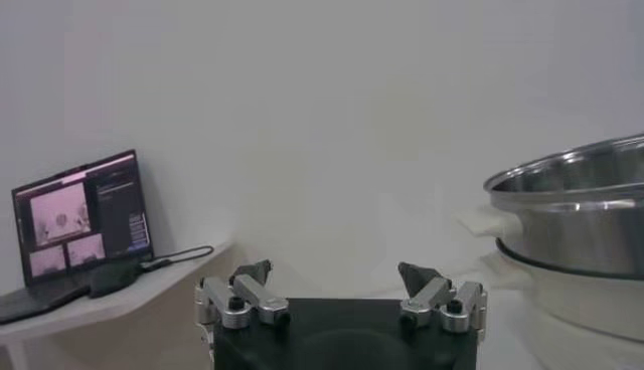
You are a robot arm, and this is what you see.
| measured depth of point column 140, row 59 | 0.798 m |
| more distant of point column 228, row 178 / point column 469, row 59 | Point column 228, row 178 |
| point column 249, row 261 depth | 0.769 m |
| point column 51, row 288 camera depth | 0.671 m |
